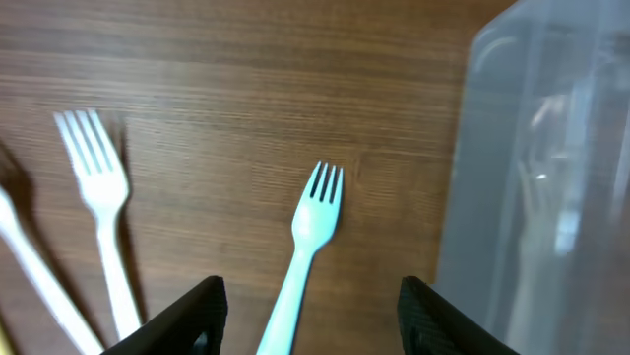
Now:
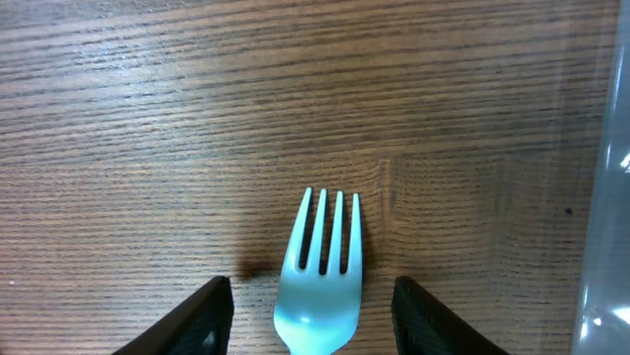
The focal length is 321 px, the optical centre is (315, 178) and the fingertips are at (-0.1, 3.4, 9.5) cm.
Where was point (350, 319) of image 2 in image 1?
[329, 228]
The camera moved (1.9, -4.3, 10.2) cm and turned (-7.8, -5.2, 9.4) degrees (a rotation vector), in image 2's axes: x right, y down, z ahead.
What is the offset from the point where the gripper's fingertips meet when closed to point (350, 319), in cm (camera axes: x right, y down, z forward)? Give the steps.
In image 1: (329, 228)
Lens distortion: small
Without the rotation = (329, 228) rotated by (7.8, 5.2, -9.4) degrees = (362, 179)
Shift in y = 179 - 319 = -140 px
Pixels from centre = 179 - 178 = 1 px
Depth = (focal length × move down - pixels from centre × move ahead) / shift = (321 × (-4.3) - 1 × 10.2) / (-140) = (-1380.3 - 10.2) / (-140) = -1390.5 / (-140) = 9.9 cm
Right of the camera = (x - centre x) × depth / focal length = (350 - 315) × 9.9 / 321 = 1.1 cm
Down from the camera = (y - centre y) × depth / focal length = (319 - 178) × 9.9 / 321 = 4.3 cm
From the fingertips = (right, down, depth) - fingertips = (1.1, 4.3, 9.9) - (-0.1, 3.4, 9.5) = (1.2, 0.9, 0.4) cm
Is that point where the fingertips would close? maybe
